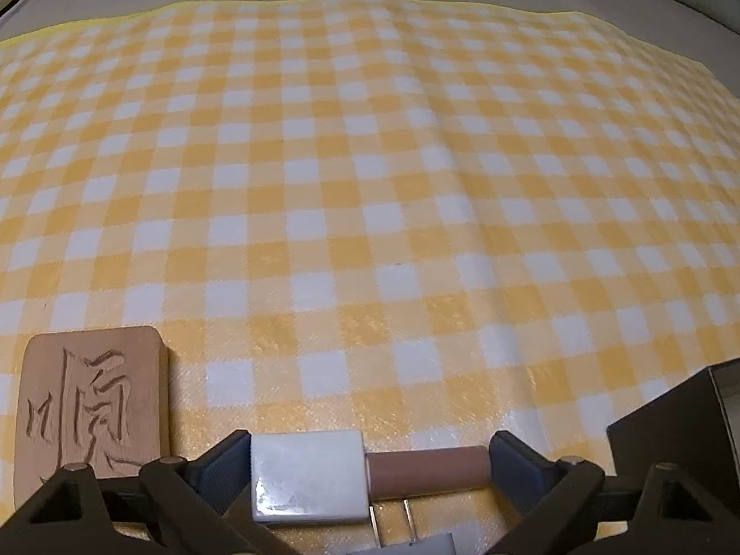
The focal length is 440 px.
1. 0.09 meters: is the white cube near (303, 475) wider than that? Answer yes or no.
No.
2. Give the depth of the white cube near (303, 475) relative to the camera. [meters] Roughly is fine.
Close to 0.14 meters.
